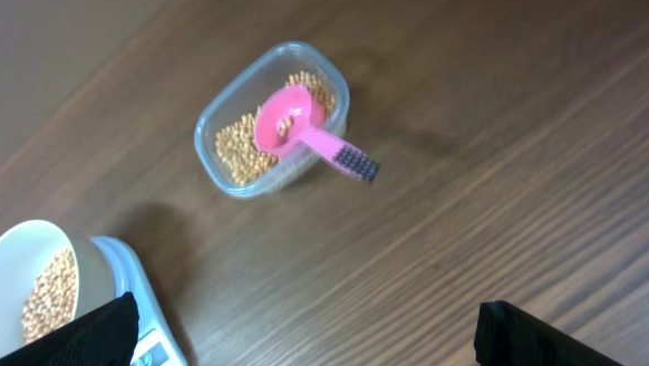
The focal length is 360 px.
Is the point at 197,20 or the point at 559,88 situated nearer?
the point at 559,88

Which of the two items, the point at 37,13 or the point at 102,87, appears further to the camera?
the point at 102,87

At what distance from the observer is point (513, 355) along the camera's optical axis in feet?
0.274

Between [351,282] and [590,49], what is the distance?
31.4cm

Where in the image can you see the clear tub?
[219, 169]

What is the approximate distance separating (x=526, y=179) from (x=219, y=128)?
30.9 centimetres

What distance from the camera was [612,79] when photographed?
1.082ft

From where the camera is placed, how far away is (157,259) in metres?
0.438

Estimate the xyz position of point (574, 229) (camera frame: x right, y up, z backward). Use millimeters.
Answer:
(212, -39, -310)

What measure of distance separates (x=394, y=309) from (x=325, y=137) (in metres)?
0.172

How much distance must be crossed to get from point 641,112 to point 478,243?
0.176 m

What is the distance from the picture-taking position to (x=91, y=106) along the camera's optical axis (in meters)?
0.552

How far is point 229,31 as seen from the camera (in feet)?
1.632

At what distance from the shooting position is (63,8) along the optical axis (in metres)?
0.481

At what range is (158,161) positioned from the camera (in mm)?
478

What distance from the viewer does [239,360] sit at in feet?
1.223

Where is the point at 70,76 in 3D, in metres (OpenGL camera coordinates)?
(-0.401, 0.168, -0.555)

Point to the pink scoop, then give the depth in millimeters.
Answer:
[289, 118], 384 millimeters

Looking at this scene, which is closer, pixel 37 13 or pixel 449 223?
pixel 449 223
